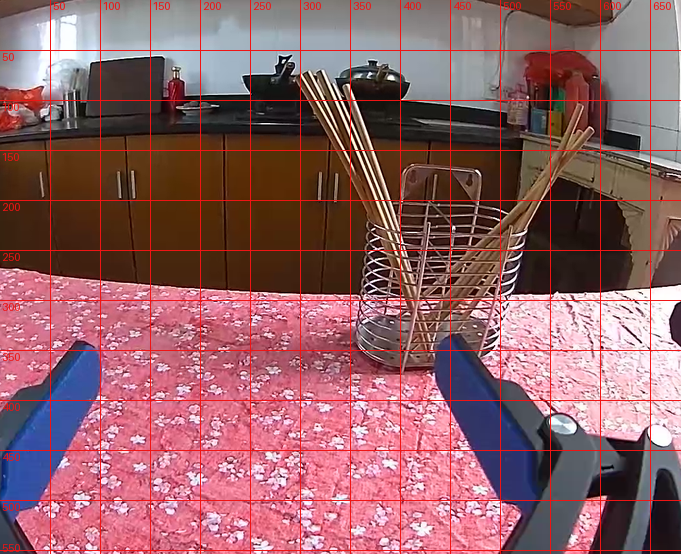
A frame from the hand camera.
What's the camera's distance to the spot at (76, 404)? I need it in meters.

About 0.08 m

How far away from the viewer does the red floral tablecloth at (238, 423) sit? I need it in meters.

About 0.28 m

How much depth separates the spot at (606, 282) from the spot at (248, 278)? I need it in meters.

About 0.30 m

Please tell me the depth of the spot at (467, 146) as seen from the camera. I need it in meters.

About 1.44 m

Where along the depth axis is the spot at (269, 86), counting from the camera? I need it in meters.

About 1.40 m

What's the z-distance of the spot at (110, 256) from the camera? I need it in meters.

About 1.44 m

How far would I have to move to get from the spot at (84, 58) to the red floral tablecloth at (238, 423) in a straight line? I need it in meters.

About 2.15 m

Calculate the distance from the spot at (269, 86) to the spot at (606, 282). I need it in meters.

About 1.47 m

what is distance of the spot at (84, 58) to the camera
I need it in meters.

About 1.55 m

